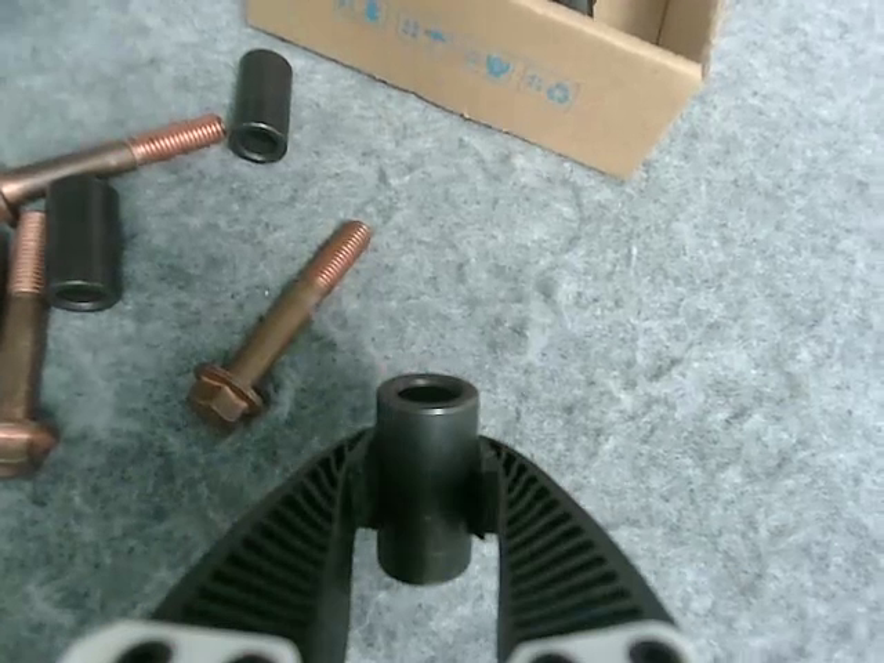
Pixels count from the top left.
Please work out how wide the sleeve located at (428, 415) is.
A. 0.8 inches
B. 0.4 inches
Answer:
A
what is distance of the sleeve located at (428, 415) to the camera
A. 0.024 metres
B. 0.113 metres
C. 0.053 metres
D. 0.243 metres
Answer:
B
